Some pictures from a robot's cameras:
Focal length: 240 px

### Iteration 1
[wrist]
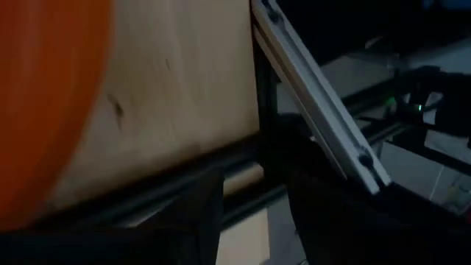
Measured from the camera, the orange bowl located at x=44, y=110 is 13.9 centimetres away.
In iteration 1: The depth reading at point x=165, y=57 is 16.4 centimetres.
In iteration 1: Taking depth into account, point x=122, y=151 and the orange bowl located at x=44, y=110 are 5.2 centimetres apart.

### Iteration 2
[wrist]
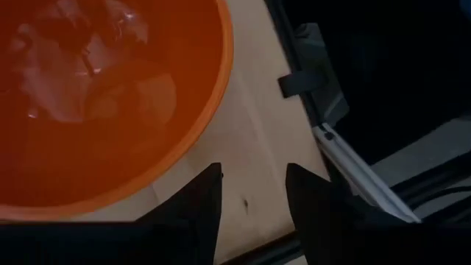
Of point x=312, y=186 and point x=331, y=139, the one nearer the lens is point x=312, y=186.
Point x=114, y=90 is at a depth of 21.9 centimetres.
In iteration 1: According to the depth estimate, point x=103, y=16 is 13.7 centimetres from the camera.
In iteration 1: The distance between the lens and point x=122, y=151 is 17.3 centimetres.
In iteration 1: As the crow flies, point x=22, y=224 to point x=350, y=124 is 22.2 centimetres.
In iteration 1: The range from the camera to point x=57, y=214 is 16.4 centimetres.
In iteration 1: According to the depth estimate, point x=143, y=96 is 16.6 centimetres from the camera.
